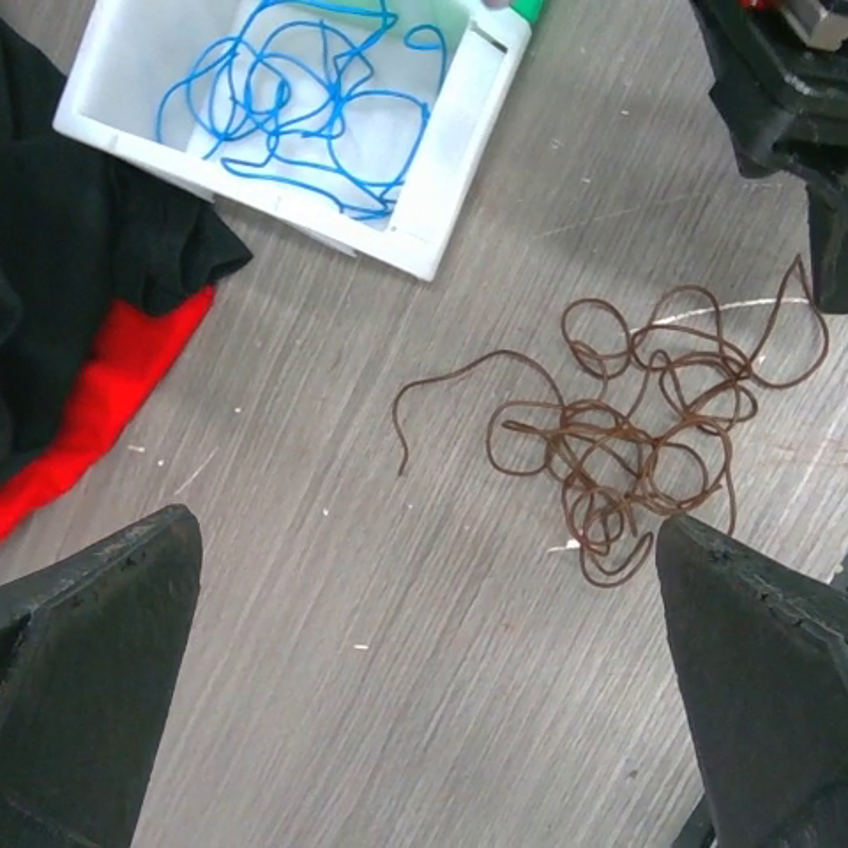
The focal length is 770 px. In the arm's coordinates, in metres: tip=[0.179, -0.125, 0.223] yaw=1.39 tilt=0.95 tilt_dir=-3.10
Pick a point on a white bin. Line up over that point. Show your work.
White bin: pixel (149, 36)
Spot straight below the gripper: (570, 486)
Gap right in the image ~ -0.184 m
Gap up in the image ~ 0.210 m
Image right, in the arm's axes = (cos(yaw), sin(yaw)) = (cos(1.39), sin(1.39)) = (0.180, 0.984)
Image up, in the arm's axes = (-sin(yaw), cos(yaw)) = (-0.984, 0.180)
Move = gap right * image right + gap up * image up = -0.184 * (0.180, 0.984) + 0.210 * (-0.984, 0.180) = (-0.240, -0.143) m
Target = tip + move = (0.179, -0.125) + (-0.240, -0.143) = (-0.061, -0.268) m
Distance to move = sqrt((-0.240)**2 + (-0.143)**2) = 0.279 m
Lined up to begin with (within 0.02 m)? 0.279 >= 0.02, so no
